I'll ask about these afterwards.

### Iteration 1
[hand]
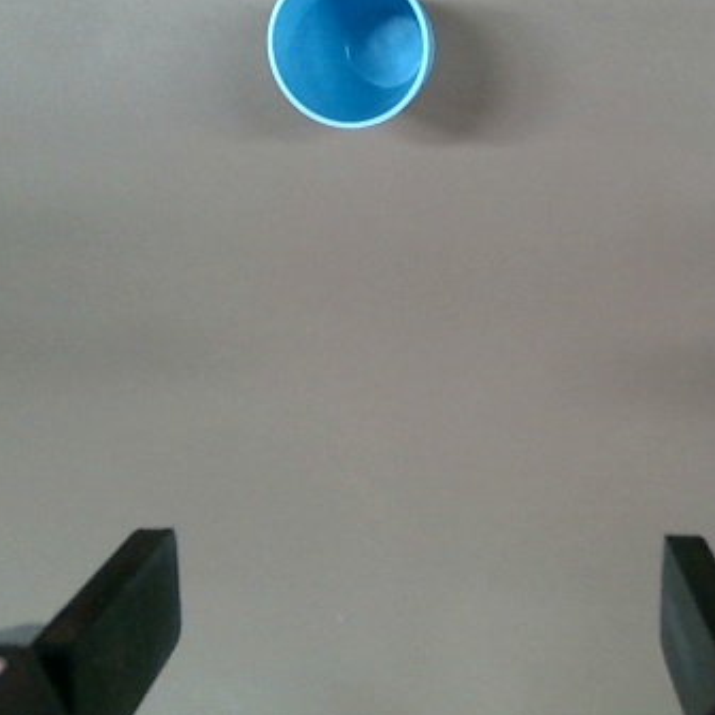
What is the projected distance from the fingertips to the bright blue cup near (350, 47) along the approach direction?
About 347 millimetres
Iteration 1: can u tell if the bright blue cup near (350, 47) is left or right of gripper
Left

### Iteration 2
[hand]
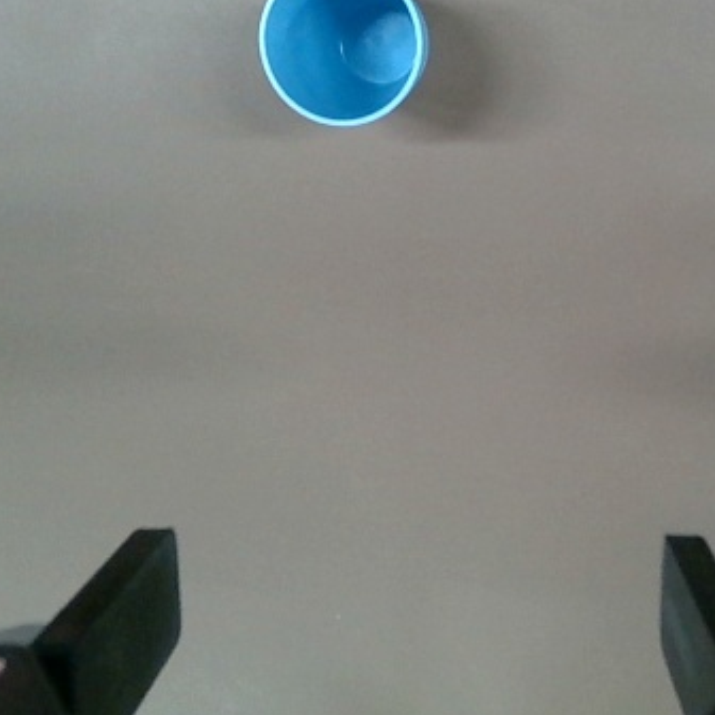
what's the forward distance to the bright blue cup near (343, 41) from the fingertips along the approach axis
About 341 millimetres
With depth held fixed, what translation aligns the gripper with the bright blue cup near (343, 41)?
68 millimetres to the left, 147 millimetres up
